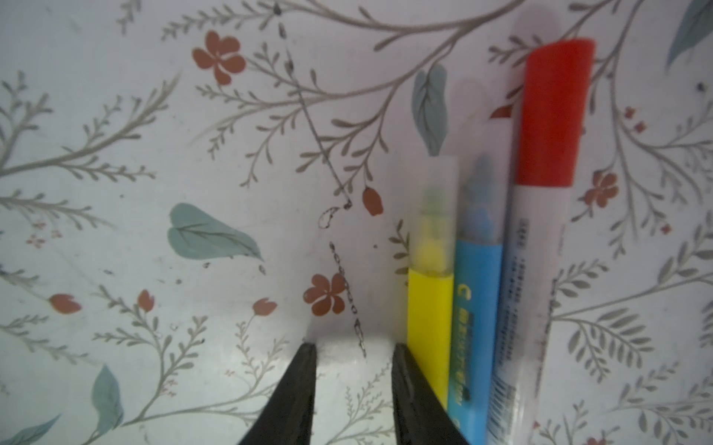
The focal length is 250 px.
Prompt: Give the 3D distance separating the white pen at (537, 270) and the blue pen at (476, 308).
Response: Roughly 22 millimetres

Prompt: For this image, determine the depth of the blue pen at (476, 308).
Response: Roughly 82 millimetres

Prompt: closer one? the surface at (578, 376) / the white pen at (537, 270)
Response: The white pen at (537, 270)

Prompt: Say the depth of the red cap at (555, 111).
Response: Roughly 72 millimetres

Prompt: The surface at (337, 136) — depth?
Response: Roughly 83 millimetres

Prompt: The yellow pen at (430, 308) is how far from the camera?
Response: Roughly 84 millimetres

